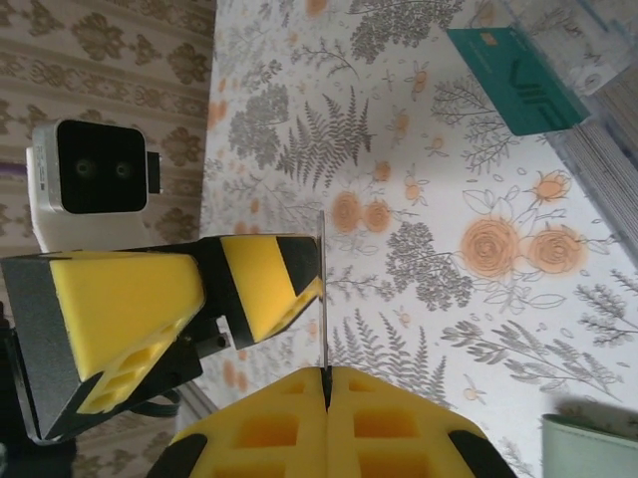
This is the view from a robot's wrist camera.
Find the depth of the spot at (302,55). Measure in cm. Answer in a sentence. Relative to the camera, the spot at (302,55) sits at a depth of 43.6 cm.
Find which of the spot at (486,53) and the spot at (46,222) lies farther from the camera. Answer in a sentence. Of the spot at (486,53) and the spot at (46,222), the one sitting further away is the spot at (486,53).
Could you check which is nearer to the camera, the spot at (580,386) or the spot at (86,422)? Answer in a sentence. In this photo, of the spot at (580,386) and the spot at (86,422), the one closer to the camera is the spot at (86,422).
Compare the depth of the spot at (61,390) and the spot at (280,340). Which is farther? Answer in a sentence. Out of the spot at (61,390) and the spot at (280,340), the one further from the camera is the spot at (280,340).
